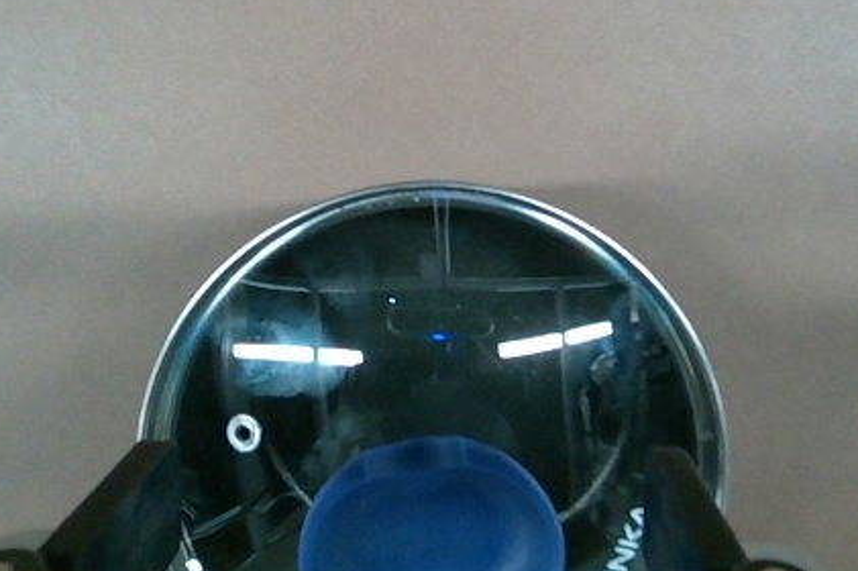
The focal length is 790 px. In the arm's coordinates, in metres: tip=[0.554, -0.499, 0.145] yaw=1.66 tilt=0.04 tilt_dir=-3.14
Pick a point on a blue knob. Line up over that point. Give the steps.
Blue knob: at (433, 545)
Where the gripper would land: (417, 464)
Offset right in the picture ≈ 0.003 m
Offset up in the picture ≈ -0.019 m
Picture right, in the arm's axes = (cos(yaw), sin(yaw)) = (cos(1.66), sin(1.66)) = (-0.089, 0.996)
Picture up, in the arm's axes = (-sin(yaw), cos(yaw)) = (-0.996, -0.089)
Move = offset right · picture right + offset up · picture up = 0.003 · (-0.089, 0.996) + (-0.019) · (-0.996, -0.089) = (0.019, 0.005) m
Target = tip + move = (0.554, -0.499) + (0.019, 0.005) = (0.573, -0.494) m
Distance to move = √(0.019² + 0.005²) = 0.01965 m
Lined up to begin with (within 0.02 m)? 0.01965 < 0.02, so yes
